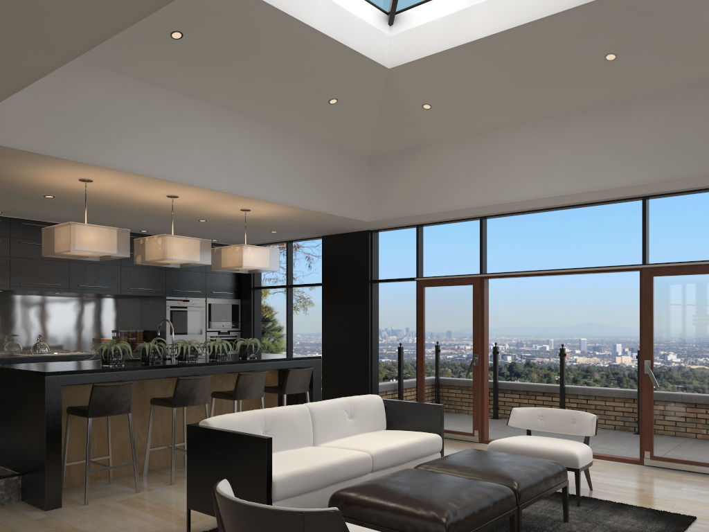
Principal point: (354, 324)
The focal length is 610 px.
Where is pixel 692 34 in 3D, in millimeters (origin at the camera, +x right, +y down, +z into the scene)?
(2688, -2306, 4868)

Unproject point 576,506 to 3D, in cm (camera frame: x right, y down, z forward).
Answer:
(173, 142, 476)

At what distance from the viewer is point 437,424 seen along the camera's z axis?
205 inches

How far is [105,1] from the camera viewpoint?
8.10 feet

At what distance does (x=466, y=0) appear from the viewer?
5362 mm

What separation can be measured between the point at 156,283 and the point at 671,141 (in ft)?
22.2

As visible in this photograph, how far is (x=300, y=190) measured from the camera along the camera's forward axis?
683 cm

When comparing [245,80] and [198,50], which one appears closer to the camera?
[198,50]

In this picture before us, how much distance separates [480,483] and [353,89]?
4235 millimetres

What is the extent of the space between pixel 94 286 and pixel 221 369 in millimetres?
3240

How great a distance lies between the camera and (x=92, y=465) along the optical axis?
557 centimetres

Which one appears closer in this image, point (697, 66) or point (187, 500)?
point (187, 500)

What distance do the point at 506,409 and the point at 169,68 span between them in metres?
6.52

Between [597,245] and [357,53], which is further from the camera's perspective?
[597,245]

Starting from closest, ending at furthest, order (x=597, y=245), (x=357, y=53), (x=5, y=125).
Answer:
(x=5, y=125), (x=357, y=53), (x=597, y=245)

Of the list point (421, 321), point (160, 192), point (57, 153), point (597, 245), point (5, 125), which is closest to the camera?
point (5, 125)

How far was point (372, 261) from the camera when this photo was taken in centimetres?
844

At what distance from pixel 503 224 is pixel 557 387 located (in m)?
2.76

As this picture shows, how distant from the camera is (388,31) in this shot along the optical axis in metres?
5.87

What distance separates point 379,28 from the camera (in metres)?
5.75

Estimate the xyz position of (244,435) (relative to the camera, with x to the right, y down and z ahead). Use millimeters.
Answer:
(-688, 690, 3807)

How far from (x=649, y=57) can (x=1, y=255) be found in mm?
7207

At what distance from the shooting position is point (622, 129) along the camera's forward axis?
5.81 m
